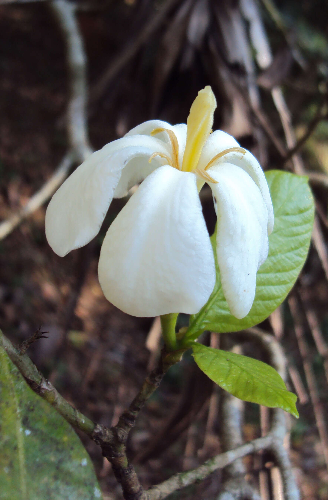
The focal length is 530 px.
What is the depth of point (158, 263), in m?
0.115
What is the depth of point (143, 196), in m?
0.123
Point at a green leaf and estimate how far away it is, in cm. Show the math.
Position in the image: (275, 263)
Edges: (220, 332), (307, 178)
Size in pixels = √((307 − 220)² + (332 − 178)²) = 177 px
Real size ≈ 5.8 cm
Depth = focal length × real size / size in pixels = 530 × 5.8 / 177 = 17.4 cm
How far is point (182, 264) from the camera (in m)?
0.116
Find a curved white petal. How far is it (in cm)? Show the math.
Position in the image: (239, 235)
Edges: (235, 166), (244, 316)
Size in pixels = √((244 − 235)² + (316 − 166)²) = 150 px
Real size ≈ 3.7 cm
Depth = focal length × real size / size in pixels = 530 × 3.7 / 150 = 13.1 cm
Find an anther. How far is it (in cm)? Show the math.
Position in the image: (172, 144)
Edges: (160, 127), (180, 169)
Size in pixels = √((180 − 160)² + (169 − 127)²) = 47 px
Real size ≈ 1.3 cm
Depth = focal length × real size / size in pixels = 530 × 1.3 / 47 = 14.7 cm
